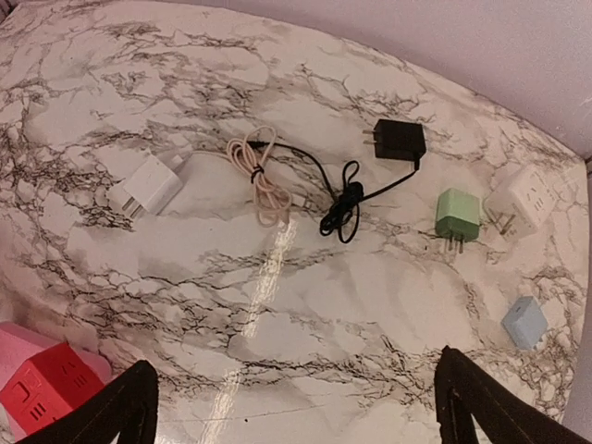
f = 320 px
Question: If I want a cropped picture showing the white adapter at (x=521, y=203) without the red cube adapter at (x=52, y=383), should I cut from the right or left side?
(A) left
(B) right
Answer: (A) left

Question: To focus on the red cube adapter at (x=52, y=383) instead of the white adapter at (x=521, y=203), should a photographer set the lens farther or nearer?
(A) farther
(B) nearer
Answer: (B) nearer

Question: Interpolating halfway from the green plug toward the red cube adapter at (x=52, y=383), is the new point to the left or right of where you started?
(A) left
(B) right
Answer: (A) left

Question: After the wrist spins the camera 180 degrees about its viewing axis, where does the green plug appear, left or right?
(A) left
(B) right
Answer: (A) left

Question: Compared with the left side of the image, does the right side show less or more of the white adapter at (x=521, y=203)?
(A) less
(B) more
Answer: (B) more

